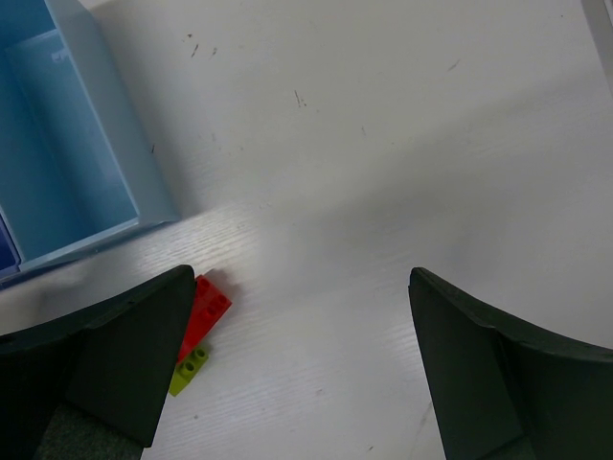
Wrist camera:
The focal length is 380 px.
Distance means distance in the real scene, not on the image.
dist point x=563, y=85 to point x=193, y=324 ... 327 millimetres.
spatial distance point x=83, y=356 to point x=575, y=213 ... 339 millimetres.
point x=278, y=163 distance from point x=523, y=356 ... 240 millimetres.
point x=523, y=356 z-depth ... 68 millimetres.
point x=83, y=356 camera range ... 80 millimetres.
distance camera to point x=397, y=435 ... 299 millimetres.
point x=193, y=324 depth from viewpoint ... 237 millimetres.
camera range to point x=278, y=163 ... 287 millimetres.
